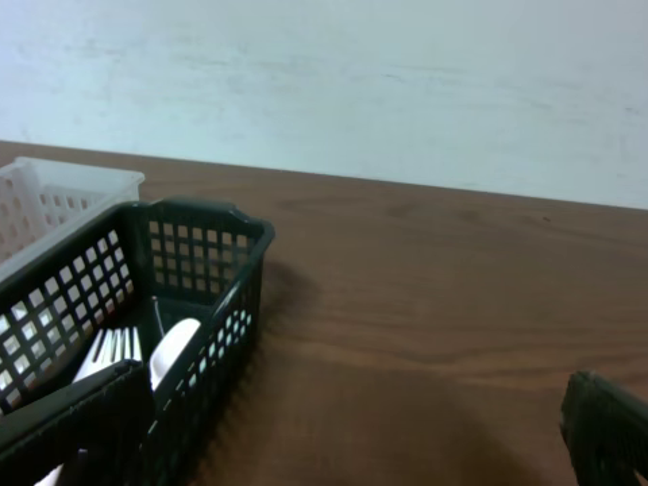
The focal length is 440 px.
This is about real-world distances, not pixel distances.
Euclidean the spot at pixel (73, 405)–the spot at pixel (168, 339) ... 261 millimetres
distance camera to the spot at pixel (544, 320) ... 370 millimetres
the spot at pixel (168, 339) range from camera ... 326 millimetres
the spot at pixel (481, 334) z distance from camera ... 354 millimetres
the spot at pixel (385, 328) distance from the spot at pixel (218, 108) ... 389 millimetres
